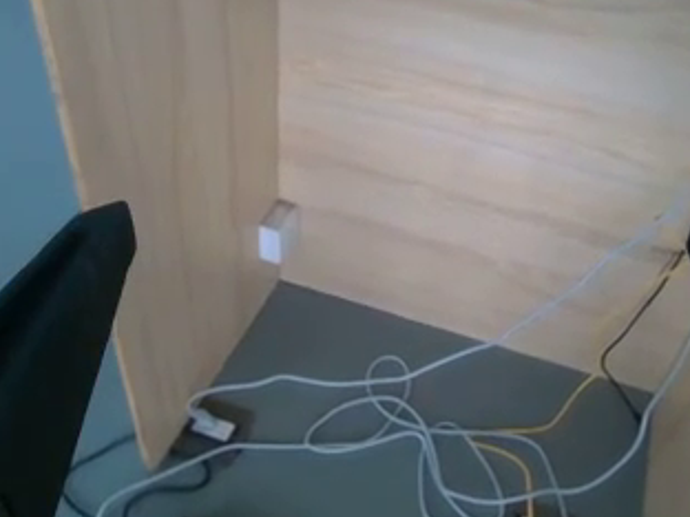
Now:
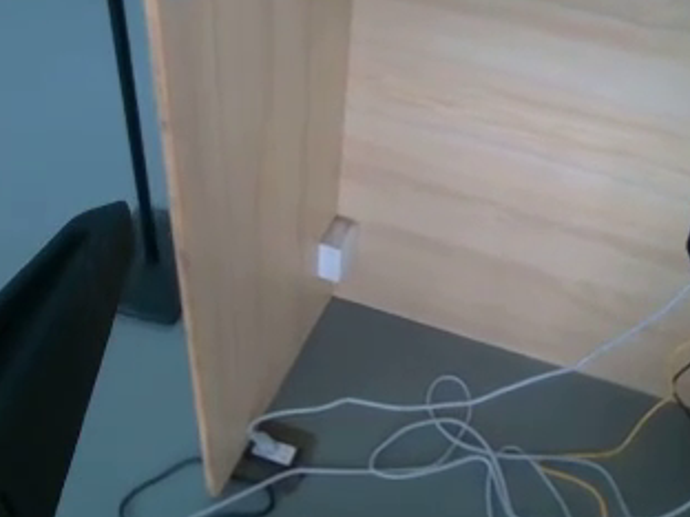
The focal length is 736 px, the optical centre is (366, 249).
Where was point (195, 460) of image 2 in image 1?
[131, 436]
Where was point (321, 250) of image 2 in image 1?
[261, 232]
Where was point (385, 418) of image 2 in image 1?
[323, 395]
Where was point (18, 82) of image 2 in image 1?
out of view
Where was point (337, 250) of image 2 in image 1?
[276, 232]
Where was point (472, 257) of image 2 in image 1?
[407, 238]
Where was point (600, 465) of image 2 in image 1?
[532, 439]
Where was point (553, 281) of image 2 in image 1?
[486, 261]
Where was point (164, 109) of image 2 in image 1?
[56, 81]
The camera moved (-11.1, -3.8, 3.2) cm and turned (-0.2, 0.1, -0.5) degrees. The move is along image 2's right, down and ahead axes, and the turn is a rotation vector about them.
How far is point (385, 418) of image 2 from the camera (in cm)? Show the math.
Match in image 1: (323, 395)
Lens distortion: small
Without the rotation = (323, 395) rotated by (0.2, -0.1, 0.5) degrees = (320, 392)
Disparity in x = 320 − 385 = -65 px
Pixels from centre = 320 − 366 = -46 px
Depth = (focal length × move right − pixels from centre × move ahead) ÷ disparity = (736 × (-11.1) − (-46) × 3.2) ÷ (-65) = (-8169.6 − (-147.2)) ÷ (-65) = -8022.4 ÷ (-65) = 123.4 cm
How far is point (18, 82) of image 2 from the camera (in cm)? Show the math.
Match in image 1: out of view, so can't triangulate
Depth by eye ≈ 188.6 cm
